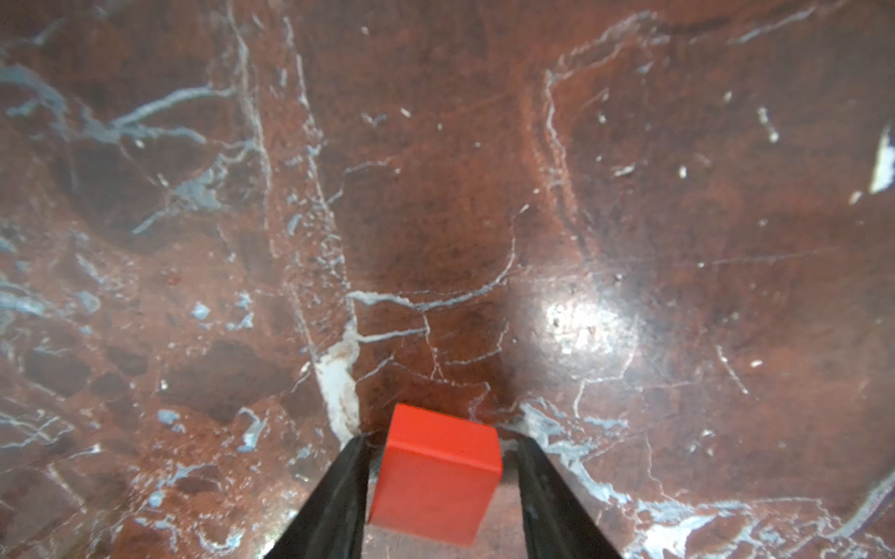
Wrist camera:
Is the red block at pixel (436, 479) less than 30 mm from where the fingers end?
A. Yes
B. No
A
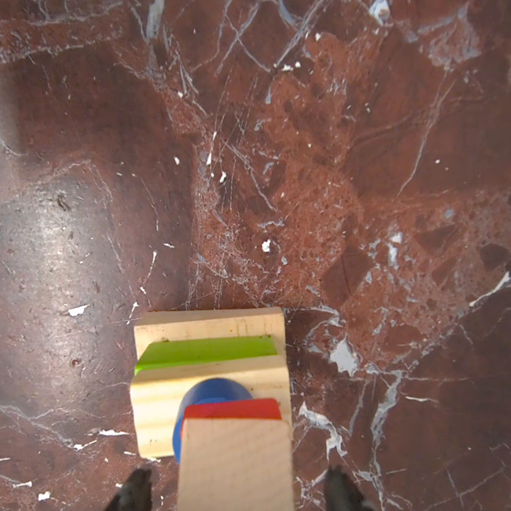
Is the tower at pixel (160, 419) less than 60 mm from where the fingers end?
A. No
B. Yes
B
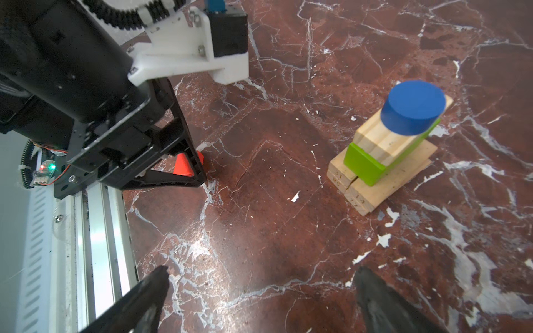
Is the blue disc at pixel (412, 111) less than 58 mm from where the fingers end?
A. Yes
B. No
B
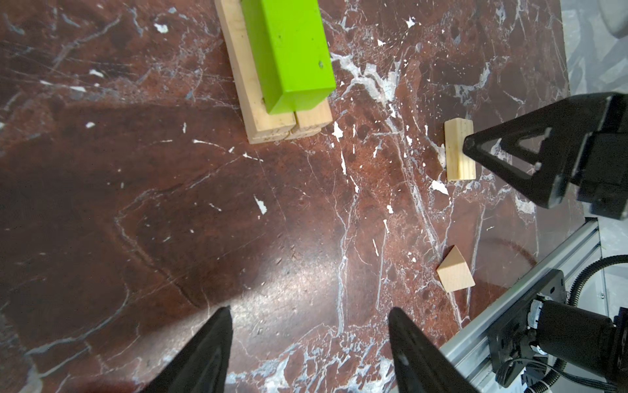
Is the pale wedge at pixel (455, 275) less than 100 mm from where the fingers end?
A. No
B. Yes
A
